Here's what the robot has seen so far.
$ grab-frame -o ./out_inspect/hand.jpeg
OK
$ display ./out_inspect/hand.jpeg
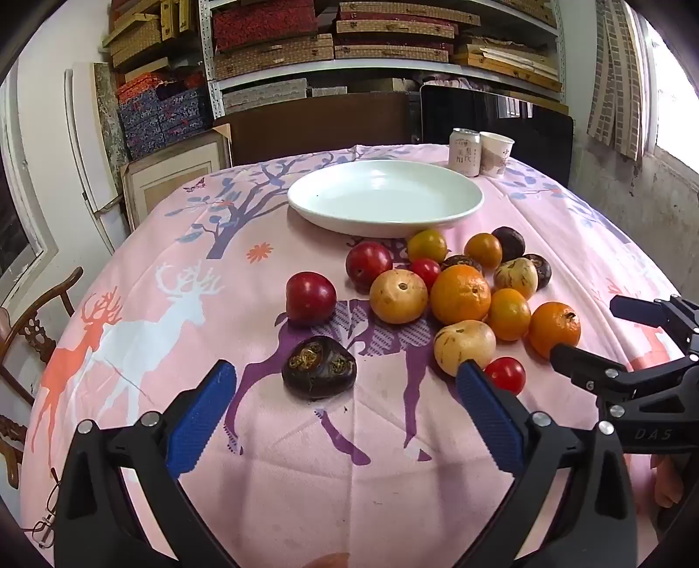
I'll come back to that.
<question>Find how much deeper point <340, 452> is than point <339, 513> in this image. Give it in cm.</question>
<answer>approximately 2.9 cm</answer>
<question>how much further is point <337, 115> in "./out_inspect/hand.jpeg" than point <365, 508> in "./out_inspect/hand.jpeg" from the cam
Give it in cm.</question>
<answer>approximately 90.9 cm</answer>
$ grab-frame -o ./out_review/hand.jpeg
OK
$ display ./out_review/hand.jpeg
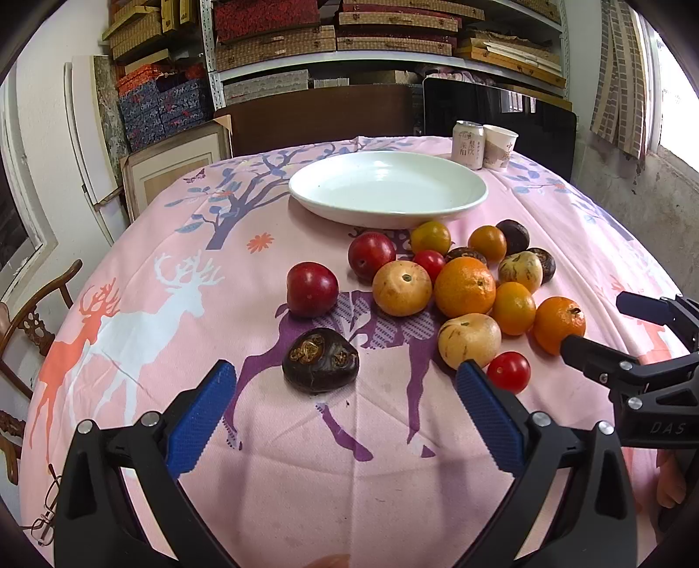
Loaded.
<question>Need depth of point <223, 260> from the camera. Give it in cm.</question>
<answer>approximately 27.1 cm</answer>
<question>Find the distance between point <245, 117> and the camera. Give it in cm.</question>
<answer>approximately 97.1 cm</answer>
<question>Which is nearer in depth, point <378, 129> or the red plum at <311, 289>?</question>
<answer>the red plum at <311, 289></answer>
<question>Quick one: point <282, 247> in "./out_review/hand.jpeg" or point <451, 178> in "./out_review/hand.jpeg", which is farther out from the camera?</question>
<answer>point <451, 178> in "./out_review/hand.jpeg"</answer>
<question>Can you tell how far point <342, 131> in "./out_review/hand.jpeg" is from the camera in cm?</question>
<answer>approximately 105.6 cm</answer>
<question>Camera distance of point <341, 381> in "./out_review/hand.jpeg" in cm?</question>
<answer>approximately 15.2 cm</answer>
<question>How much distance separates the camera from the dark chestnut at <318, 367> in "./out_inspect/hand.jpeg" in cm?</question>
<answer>approximately 15.7 cm</answer>
